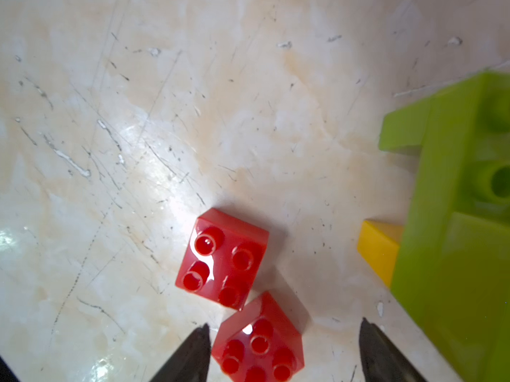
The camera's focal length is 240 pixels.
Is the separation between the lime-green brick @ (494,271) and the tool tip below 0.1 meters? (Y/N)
Y

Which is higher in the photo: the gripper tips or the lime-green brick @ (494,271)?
the lime-green brick @ (494,271)

